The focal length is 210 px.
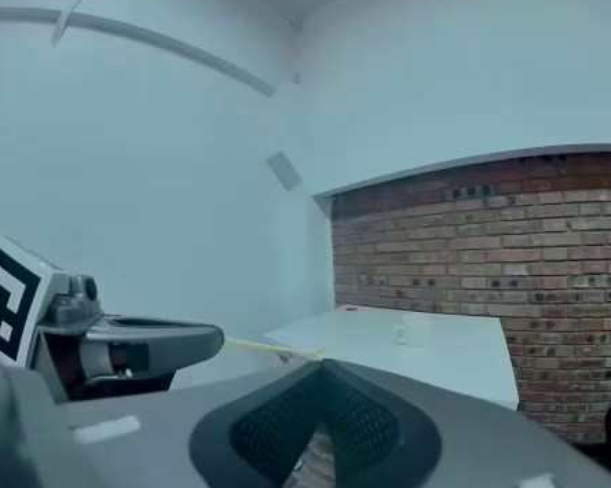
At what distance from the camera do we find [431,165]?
777 millimetres

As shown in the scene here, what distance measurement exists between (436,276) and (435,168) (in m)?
0.50

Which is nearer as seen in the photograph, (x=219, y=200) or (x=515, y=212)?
(x=515, y=212)

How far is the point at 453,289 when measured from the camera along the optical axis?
79.1cm

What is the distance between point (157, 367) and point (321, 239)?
1.15 meters

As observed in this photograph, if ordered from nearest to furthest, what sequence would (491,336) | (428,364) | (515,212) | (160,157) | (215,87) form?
1. (428,364)
2. (491,336)
3. (515,212)
4. (160,157)
5. (215,87)

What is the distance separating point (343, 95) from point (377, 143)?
0.42m

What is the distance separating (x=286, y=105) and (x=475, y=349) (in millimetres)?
1635

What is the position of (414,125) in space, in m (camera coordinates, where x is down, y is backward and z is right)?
(-0.541, -0.800, 0.474)

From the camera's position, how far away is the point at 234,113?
1056mm

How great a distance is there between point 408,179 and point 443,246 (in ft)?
1.26

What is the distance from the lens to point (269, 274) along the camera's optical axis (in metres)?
1.11

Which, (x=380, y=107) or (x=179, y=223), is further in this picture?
(x=380, y=107)

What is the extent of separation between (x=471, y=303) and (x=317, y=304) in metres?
0.80

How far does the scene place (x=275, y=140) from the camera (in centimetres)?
122.3

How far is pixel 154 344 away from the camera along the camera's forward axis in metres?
0.11

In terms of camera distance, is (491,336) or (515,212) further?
(515,212)

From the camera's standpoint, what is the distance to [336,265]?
1257 mm

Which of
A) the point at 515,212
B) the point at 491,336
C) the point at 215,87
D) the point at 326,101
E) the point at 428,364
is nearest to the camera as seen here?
the point at 428,364

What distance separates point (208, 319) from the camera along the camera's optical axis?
873 millimetres

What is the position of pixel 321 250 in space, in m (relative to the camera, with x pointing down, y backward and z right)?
(0.040, -1.228, 0.093)

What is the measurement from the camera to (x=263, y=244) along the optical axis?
1108 millimetres

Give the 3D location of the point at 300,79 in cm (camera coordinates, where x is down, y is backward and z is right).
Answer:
(-119.8, -132.0, -5.6)
